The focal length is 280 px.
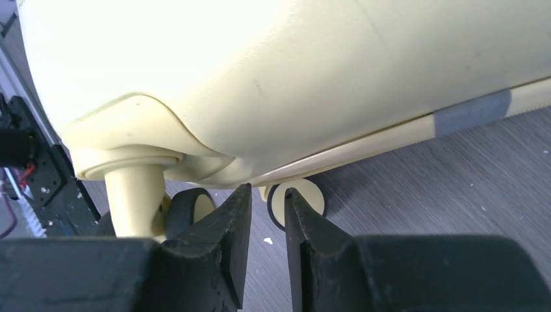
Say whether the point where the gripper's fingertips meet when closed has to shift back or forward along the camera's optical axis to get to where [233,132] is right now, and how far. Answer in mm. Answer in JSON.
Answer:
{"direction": "back", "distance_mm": 47}

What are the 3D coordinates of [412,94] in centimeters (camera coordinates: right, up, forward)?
(5.3, 2.5, 10.6)

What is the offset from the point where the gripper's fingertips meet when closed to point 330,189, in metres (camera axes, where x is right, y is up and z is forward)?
(0.062, -0.013, 0.137)

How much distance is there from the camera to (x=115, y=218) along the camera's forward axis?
11.9 centimetres

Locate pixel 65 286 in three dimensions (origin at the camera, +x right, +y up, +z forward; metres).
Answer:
(-0.023, -0.014, 0.031)

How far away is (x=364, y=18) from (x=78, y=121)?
0.104 m

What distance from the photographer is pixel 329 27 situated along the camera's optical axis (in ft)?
0.262

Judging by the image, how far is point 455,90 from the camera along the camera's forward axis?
0.365 ft

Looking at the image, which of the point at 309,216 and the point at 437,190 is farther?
the point at 437,190

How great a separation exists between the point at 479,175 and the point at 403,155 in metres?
0.063

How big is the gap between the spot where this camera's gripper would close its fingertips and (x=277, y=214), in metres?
0.143

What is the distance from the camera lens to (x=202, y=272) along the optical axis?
4.9cm

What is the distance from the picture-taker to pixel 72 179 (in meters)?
0.428

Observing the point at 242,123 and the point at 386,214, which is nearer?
the point at 242,123

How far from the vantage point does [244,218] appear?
0.368ft

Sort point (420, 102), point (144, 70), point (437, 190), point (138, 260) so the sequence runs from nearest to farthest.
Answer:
point (138, 260) → point (144, 70) → point (420, 102) → point (437, 190)

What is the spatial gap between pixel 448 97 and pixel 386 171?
15.9 centimetres

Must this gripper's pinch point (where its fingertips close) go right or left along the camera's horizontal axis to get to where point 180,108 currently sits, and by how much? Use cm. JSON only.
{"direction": "left", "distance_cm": 2.8}

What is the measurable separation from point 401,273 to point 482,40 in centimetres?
8.9

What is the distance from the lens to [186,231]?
0.085m

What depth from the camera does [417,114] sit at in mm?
127

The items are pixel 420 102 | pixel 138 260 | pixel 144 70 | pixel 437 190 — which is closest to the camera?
pixel 138 260

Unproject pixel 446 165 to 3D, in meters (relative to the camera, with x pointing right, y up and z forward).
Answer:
(0.156, -0.005, 0.250)

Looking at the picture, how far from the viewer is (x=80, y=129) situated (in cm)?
10.5

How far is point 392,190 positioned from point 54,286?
273mm

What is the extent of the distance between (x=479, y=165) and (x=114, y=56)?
278 millimetres
